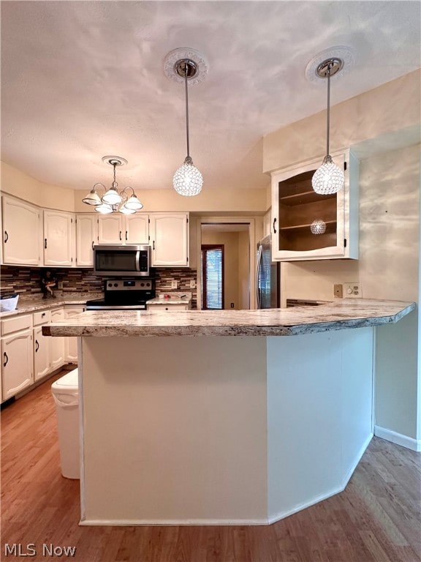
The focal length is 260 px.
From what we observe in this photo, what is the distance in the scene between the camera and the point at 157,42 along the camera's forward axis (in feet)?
4.29

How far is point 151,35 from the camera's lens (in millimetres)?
1266

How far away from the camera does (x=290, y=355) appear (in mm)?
1258

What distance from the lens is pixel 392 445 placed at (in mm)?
1874

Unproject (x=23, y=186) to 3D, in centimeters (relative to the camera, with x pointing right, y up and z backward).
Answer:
(-213, 107, -300)

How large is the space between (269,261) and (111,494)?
2.27 m

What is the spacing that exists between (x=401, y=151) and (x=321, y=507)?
2248 mm

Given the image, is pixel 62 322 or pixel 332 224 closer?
pixel 62 322

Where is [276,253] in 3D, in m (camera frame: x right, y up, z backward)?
(0.57, 0.24, -2.26)

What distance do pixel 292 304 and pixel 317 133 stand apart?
141 centimetres

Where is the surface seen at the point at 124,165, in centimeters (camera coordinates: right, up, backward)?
(-92, 123, -281)

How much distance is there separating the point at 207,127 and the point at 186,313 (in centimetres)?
159

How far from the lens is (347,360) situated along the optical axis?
153 centimetres

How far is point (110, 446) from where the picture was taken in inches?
48.8

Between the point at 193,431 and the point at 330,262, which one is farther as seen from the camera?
the point at 330,262

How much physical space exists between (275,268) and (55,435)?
2.42 meters

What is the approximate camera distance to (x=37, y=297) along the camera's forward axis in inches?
143

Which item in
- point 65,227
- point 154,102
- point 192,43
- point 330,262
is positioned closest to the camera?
point 192,43

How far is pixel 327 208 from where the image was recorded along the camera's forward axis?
2.01 metres

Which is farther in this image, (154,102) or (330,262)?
(330,262)

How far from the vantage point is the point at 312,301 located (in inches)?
91.7

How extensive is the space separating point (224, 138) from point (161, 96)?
0.71 meters

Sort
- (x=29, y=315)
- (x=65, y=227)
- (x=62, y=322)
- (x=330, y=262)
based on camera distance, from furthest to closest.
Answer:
(x=65, y=227), (x=29, y=315), (x=330, y=262), (x=62, y=322)
